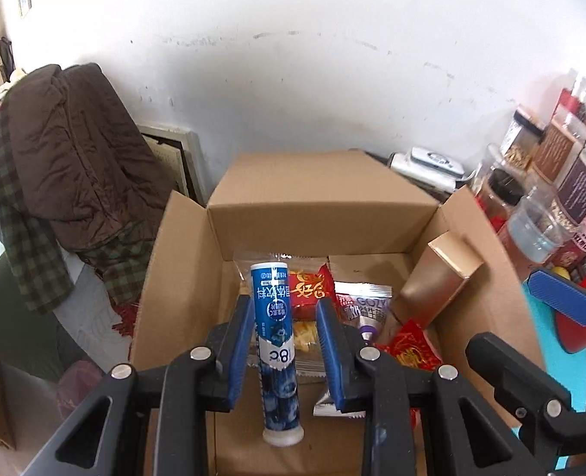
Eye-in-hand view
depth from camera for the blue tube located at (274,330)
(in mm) 179 millimeters.
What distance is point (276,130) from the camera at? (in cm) 54 centimeters.
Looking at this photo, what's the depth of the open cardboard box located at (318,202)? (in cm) 23 centimeters.
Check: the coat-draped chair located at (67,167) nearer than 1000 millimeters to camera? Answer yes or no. Yes.
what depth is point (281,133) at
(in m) 0.54 meters.
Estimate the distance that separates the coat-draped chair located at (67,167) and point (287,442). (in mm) 606 millimeters.
